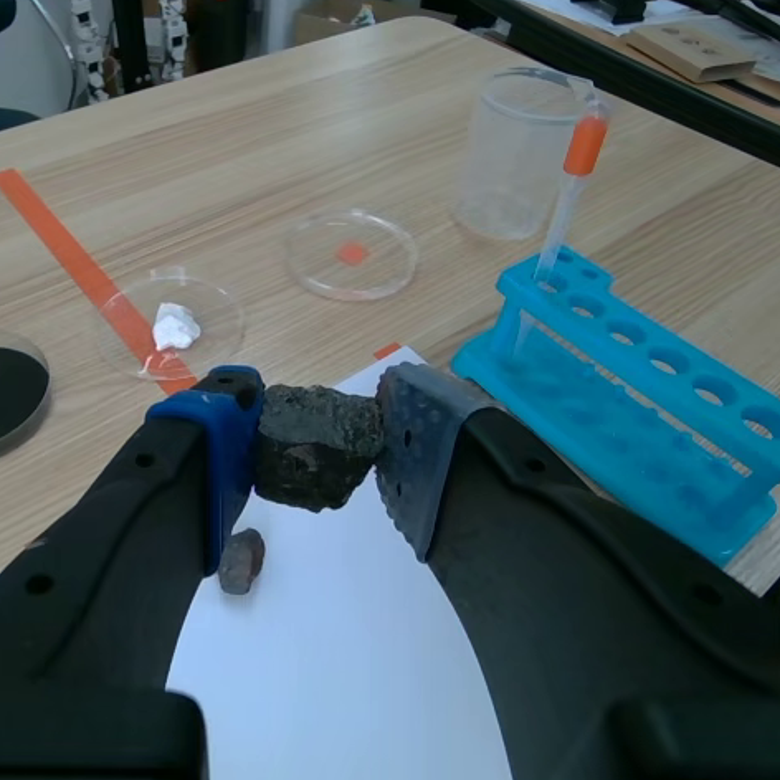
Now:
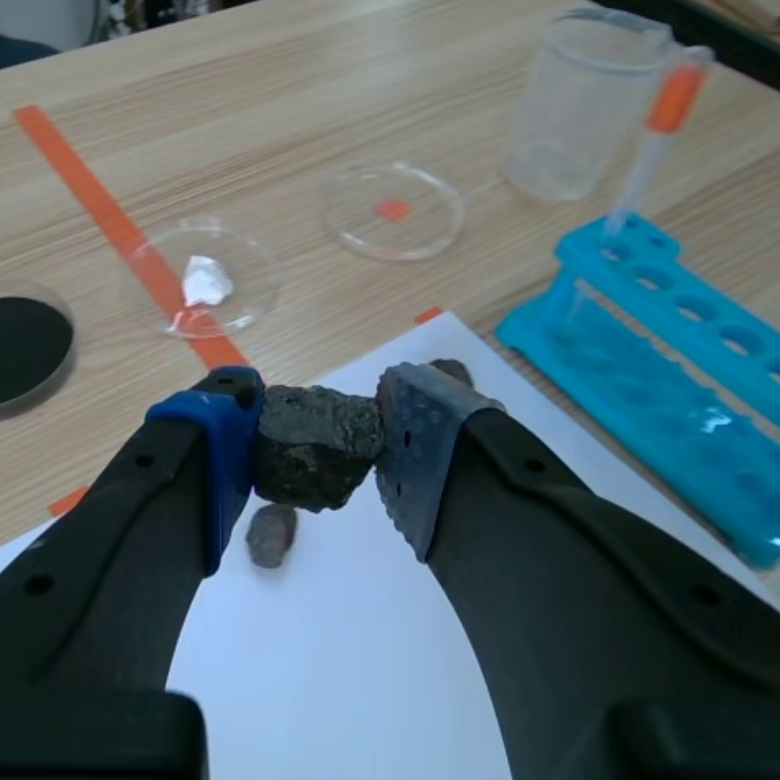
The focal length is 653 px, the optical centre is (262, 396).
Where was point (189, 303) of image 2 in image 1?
[159, 347]
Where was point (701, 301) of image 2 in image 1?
[632, 326]
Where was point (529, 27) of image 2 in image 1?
[476, 83]
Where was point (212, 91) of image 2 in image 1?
[180, 151]
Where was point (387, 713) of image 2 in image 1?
[355, 730]
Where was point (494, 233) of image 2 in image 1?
[448, 273]
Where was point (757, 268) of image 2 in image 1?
[694, 296]
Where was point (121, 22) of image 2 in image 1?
[100, 89]
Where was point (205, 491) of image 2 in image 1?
on the gripper
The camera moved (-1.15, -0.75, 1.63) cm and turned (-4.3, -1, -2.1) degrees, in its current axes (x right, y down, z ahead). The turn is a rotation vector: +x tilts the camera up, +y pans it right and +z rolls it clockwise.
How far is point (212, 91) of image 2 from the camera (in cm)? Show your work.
Same point in image 1: (180, 151)
Lens distortion: small
With the camera's turn undone = (180, 151) rotated by (4.3, 1, 2.1) degrees = (199, 91)
Shift in x = 199 − 212 = -13 px
Pixels from centre = 199 − 262 = -63 px
Depth = (focal length × move right − pixels from centre × move ahead) / shift = (653 × (-1.15) − (-63) × 1.63) / (-13) = (-750.95 − (-102.69)) / (-13) = -648.26 / (-13) = 49.9 cm
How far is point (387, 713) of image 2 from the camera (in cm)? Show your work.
Same point in image 1: (355, 730)
Lens distortion: small
With the camera's turn undone = (355, 730) rotated by (4.3, 1, 2.1) degrees = (352, 674)
Shift in y = 674 − 713 = -39 px
Pixels from centre = 674 − 396 = 278 px
Depth = (focal length × move down − pixels from centre × move ahead) / shift = (653 × (-0.75) − 278 × 1.63) / (-39) = (-489.75 − 453.14) / (-39) = -942.89 / (-39) = 24.2 cm
